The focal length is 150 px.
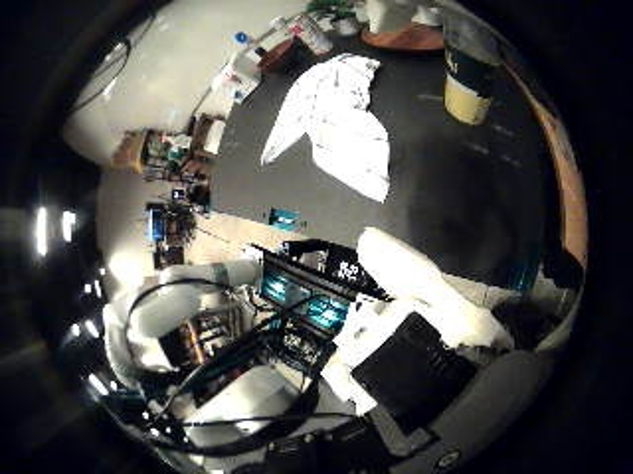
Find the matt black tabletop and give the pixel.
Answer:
(444, 198)

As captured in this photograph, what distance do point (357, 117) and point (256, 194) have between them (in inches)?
13.44

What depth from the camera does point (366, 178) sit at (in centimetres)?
23.3

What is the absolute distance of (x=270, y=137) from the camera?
0.376m

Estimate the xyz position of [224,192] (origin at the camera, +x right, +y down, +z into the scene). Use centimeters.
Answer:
(-38.3, -18.0, 55.5)

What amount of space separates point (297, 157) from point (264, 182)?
131mm

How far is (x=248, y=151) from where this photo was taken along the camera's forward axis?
1.537 ft

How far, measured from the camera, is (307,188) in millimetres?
322

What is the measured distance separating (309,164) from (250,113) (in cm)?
47.8

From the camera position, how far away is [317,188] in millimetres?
308

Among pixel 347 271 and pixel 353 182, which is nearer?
pixel 353 182

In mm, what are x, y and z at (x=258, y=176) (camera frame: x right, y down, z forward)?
(-176, -180, 423)

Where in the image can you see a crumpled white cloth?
(337, 123)

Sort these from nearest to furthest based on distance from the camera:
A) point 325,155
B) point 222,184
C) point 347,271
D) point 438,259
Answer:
point 438,259 → point 325,155 → point 347,271 → point 222,184

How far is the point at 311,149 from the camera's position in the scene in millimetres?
317

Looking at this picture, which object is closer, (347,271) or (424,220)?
(424,220)

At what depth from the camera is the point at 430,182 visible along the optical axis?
193mm

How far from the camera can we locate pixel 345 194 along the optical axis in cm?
27.4

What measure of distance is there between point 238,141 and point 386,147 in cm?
60.6
